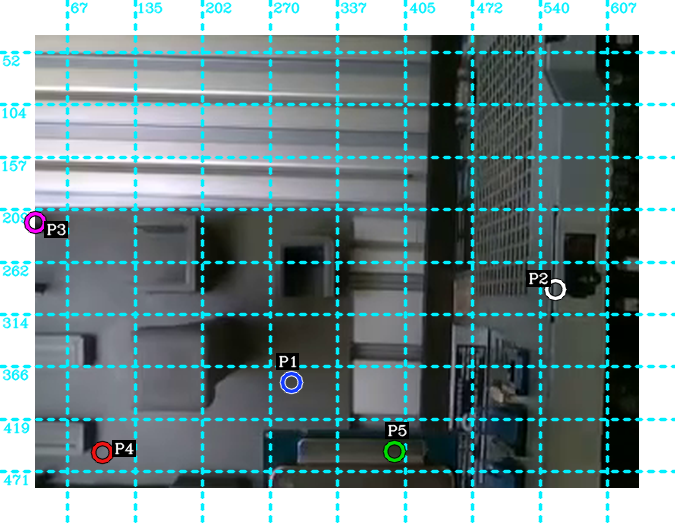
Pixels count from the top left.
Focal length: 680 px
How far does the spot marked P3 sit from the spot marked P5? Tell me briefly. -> My estimate is 27.9 cm.
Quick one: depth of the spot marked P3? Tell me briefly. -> Looks like 36.4 cm.
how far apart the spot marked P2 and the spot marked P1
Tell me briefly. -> Close to 19.5 cm.
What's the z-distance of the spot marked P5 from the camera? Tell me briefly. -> The spot marked P5 sits about 15.9 cm away.
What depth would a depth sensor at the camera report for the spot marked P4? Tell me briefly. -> Looks like 36.6 cm.
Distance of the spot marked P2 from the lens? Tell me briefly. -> Close to 20.9 cm.
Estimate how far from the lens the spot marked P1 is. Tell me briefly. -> Roughly 37.1 cm.
